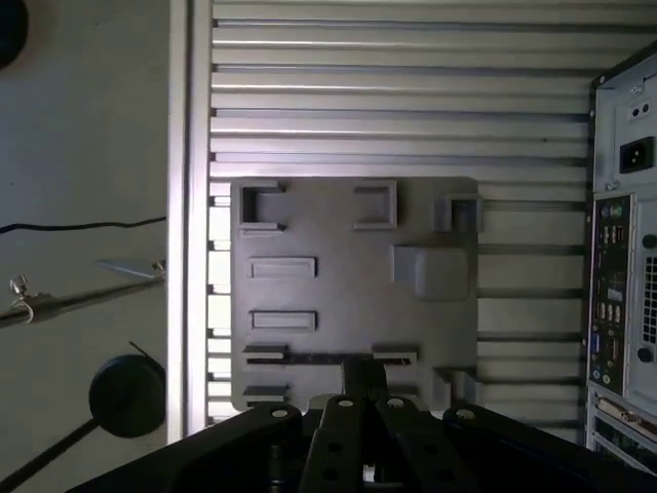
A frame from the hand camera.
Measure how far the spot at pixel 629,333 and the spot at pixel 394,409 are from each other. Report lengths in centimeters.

28.0 centimeters.

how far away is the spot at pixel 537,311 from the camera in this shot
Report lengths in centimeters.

36.3 centimeters.

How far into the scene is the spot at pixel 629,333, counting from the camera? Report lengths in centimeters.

30.3 centimeters.

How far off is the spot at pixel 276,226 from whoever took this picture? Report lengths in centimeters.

31.9 centimeters.

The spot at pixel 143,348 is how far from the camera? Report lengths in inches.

46.3 inches.

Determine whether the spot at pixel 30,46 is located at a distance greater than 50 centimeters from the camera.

Yes.

